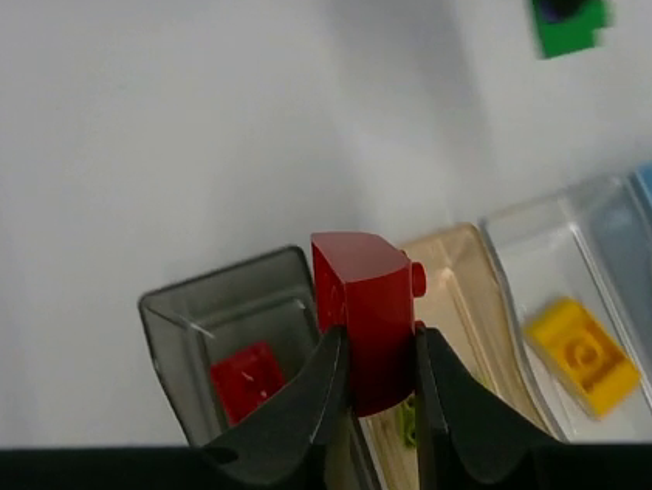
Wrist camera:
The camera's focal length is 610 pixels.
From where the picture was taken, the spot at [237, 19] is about 40.8 cm away.
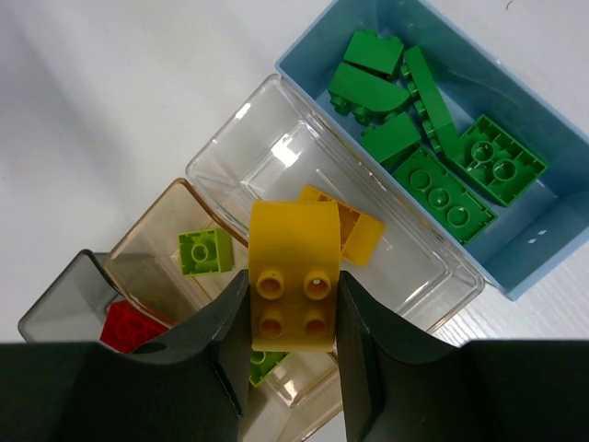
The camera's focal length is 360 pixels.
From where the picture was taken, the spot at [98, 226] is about 30.9 cm away.
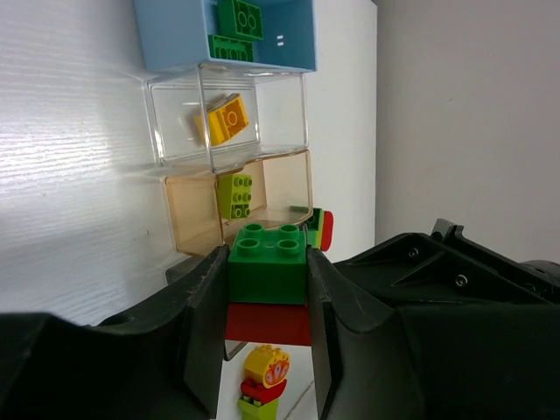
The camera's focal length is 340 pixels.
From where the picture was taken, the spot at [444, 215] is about 82.0 cm away.
